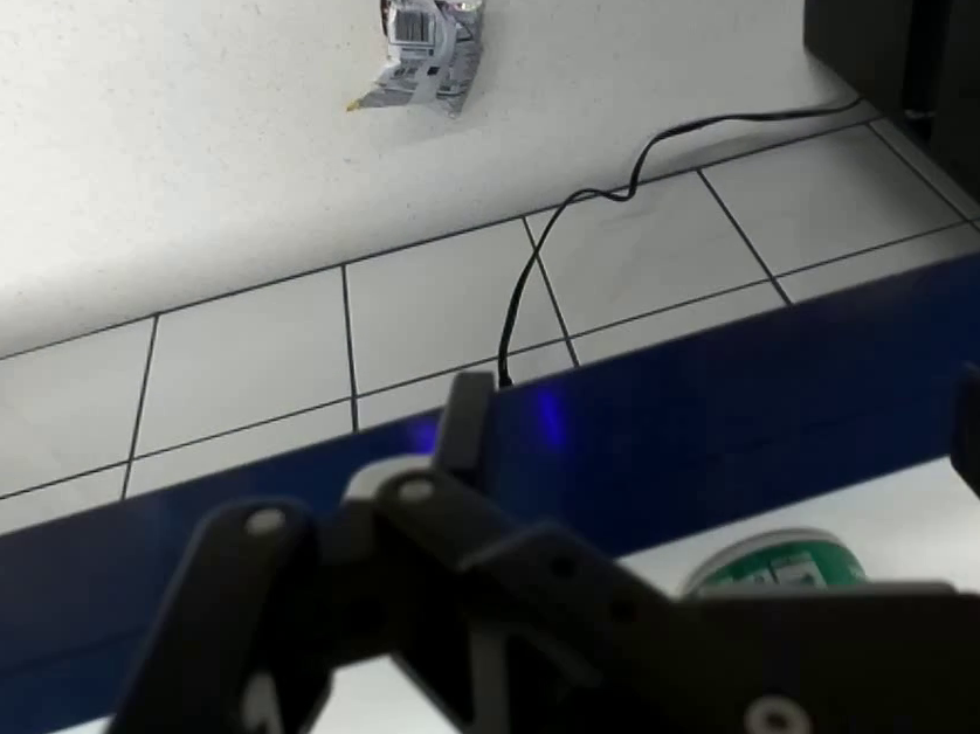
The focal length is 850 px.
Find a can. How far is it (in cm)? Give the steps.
Position in the image: (787, 556)
Opposite edges: (701, 565), (853, 555)
Apparent size = sqrt((853 - 701)^2 + (565 - 555)^2) = 152 px
Actual size ≈ 4.3 cm
Distance = focal length * actual size / apparent size = 850 * 4.3 / 152 = 24.0 cm
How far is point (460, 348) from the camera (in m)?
0.803
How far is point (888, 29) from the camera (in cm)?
72.5
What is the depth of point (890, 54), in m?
0.730
